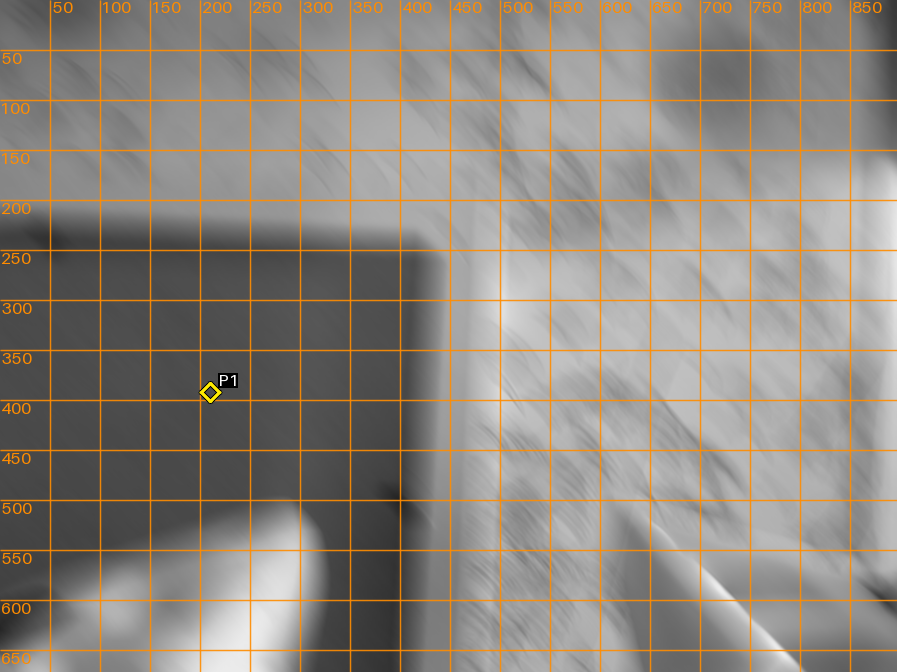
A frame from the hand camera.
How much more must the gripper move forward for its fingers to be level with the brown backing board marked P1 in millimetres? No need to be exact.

Close to 58 mm.

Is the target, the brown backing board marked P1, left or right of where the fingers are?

Easy: left.

